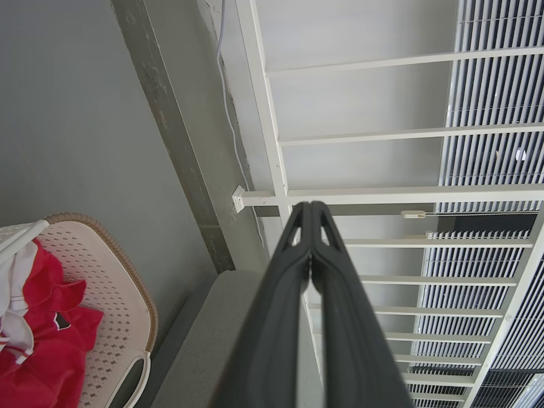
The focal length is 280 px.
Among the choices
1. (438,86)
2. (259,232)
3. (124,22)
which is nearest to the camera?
(124,22)

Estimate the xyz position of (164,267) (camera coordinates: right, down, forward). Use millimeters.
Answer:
(-262, 155, 712)

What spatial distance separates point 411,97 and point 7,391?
1.076m

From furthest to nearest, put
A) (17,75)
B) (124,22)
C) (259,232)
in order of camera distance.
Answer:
1. (259,232)
2. (124,22)
3. (17,75)

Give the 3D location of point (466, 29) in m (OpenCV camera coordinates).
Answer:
(0.468, -0.425, 0.606)

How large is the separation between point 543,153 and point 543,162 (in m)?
0.028

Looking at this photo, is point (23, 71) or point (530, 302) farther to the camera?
point (530, 302)

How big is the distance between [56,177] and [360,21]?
32.85 inches

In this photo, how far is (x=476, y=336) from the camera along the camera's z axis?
109.4 centimetres

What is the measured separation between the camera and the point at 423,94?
845 millimetres

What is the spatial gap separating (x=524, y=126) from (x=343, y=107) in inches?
20.27

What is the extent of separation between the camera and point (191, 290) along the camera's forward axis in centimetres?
82.4

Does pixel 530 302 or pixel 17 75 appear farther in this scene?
pixel 530 302

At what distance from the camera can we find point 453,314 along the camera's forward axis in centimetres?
102.5

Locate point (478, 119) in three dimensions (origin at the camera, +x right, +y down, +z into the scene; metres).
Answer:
(0.543, -0.222, 0.671)

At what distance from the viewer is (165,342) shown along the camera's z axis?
0.650 metres

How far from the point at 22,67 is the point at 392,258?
3.907ft

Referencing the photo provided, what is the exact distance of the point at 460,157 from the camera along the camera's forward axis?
75.5 centimetres

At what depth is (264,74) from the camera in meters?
0.699

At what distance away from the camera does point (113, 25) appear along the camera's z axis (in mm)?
566

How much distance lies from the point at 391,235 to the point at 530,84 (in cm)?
67.6

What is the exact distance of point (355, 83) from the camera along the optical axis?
87.6cm
